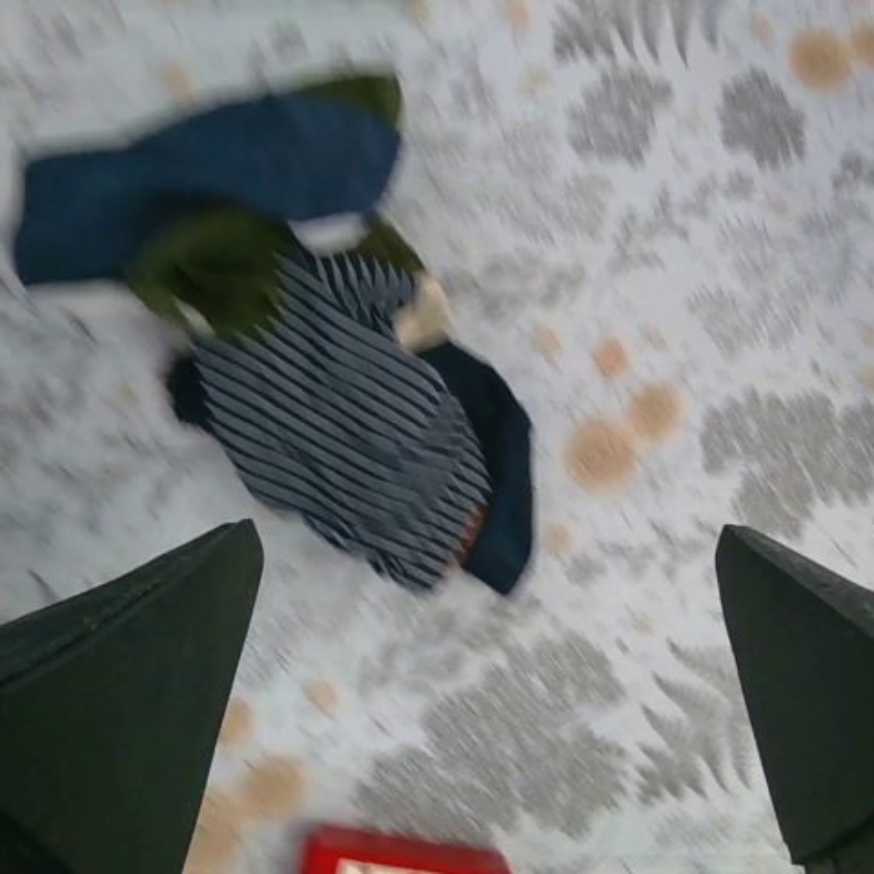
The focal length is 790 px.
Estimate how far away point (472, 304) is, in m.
0.429
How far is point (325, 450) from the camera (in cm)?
33.2
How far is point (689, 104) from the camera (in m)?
0.465
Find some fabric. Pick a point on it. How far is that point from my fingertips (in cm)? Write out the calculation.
Where the fingertips would meet: pixel (483, 544), depth ≈ 14.9 cm
Fabric: pixel (279, 153), depth ≈ 32.4 cm
Forward = object depth - fingertip depth = 32.4 - 14.9 = 17.5 cm
Right of the fingertips ≈ -8.7 cm
Down from the fingertips ≈ -14.0 cm
Total distance = sqrt(forward^2 + right^2 + down^2) = sqrt(17.5^2 + (-8.7)^2 + (-14.0)^2) = 24.0 cm
